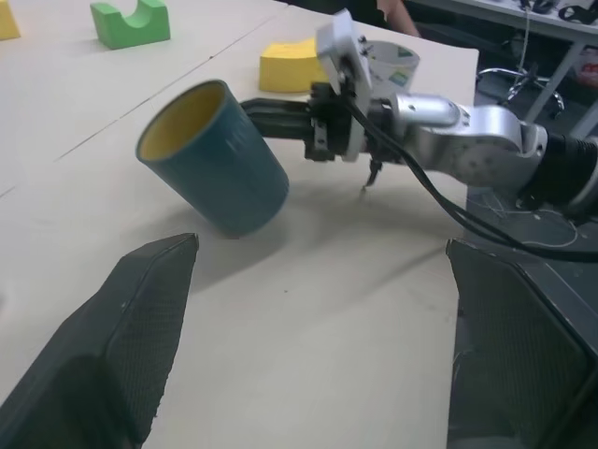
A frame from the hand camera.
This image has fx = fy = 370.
From the camera's viewpoint, the farther of the spot at pixel (572, 414) and the spot at pixel (461, 199) is the spot at pixel (461, 199).
Along the camera's viewing axis, the spot at pixel (353, 217) is 34.4 cm out.
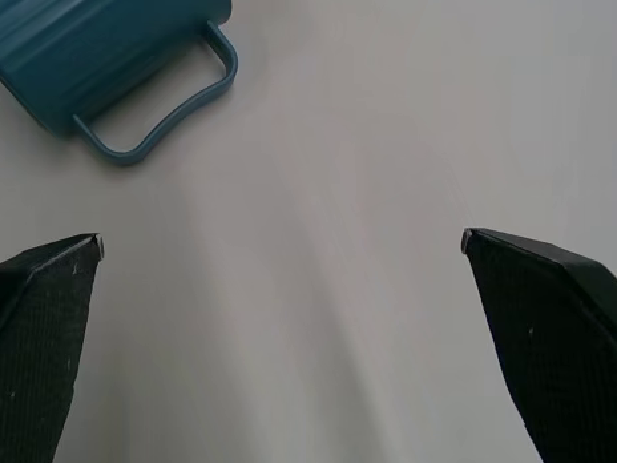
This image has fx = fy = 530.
From the camera's viewpoint, the farther of the spot at pixel (210, 270) and the spot at pixel (512, 379) is the spot at pixel (210, 270).
Along the camera's viewing axis, the spot at pixel (319, 261) is 19.1 cm out.
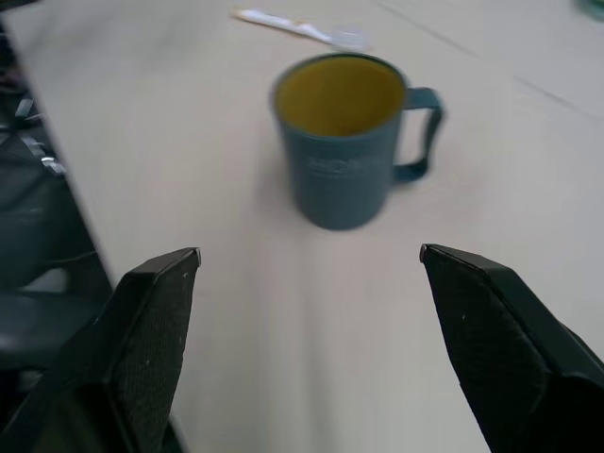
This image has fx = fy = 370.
From the camera's viewpoint, the farther of the spot at pixel (549, 325) and the spot at pixel (53, 96) is the spot at pixel (53, 96).
Along the camera's viewing axis, the spot at pixel (367, 134) is 19.9 cm out.
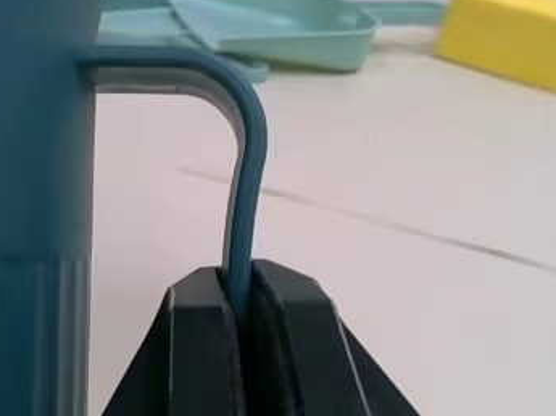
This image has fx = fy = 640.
Along the camera's viewing axis, the spot at pixel (41, 307) is 7.7 cm out.
